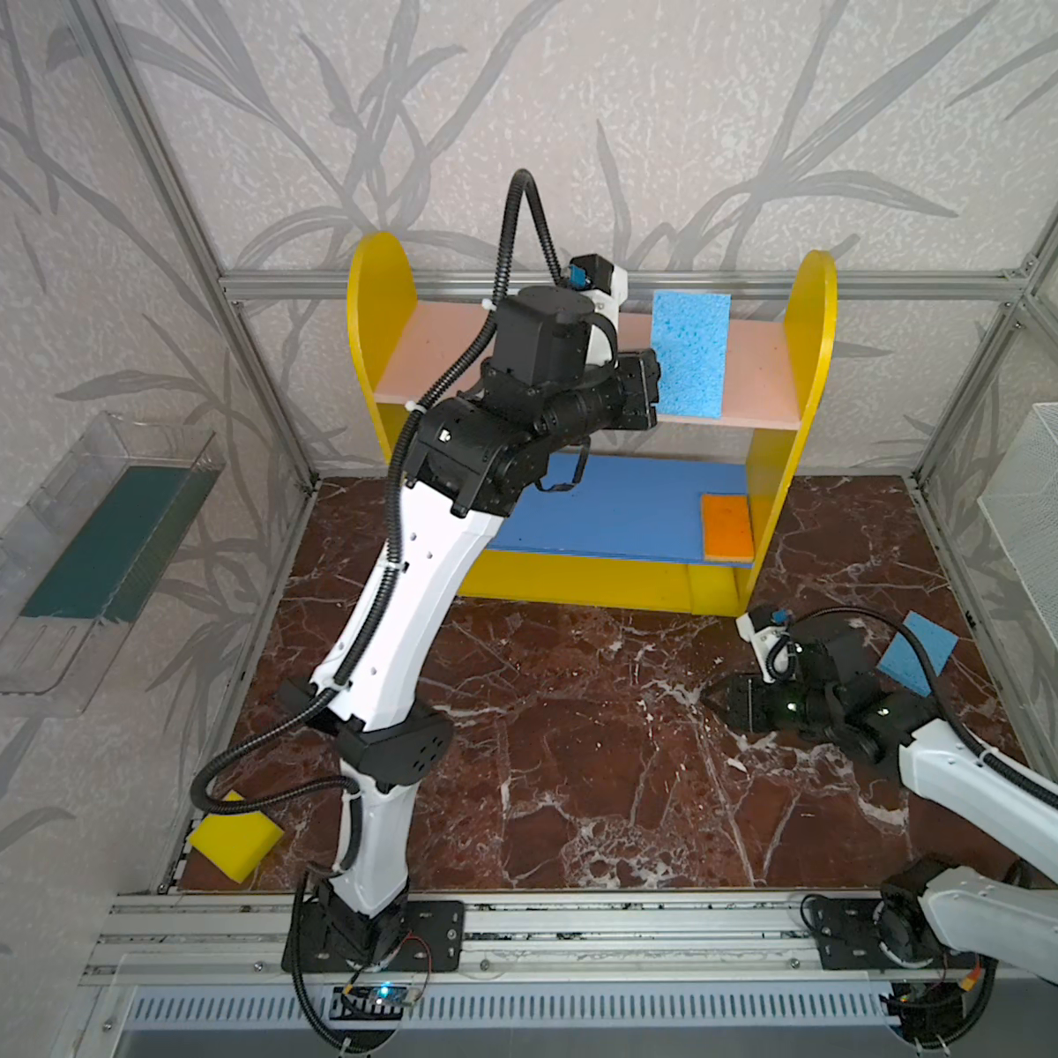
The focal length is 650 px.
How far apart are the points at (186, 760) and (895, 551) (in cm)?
115.7
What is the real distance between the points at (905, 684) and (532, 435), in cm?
76.8
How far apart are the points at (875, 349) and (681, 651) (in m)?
0.600
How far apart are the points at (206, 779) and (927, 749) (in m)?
0.572
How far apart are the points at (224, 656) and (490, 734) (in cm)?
45.4
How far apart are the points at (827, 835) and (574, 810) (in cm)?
32.6
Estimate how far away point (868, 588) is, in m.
1.076
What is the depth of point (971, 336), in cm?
106.1
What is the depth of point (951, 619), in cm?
103.9
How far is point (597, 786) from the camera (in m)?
0.871
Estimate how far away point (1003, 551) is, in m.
0.875
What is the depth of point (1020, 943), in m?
0.544
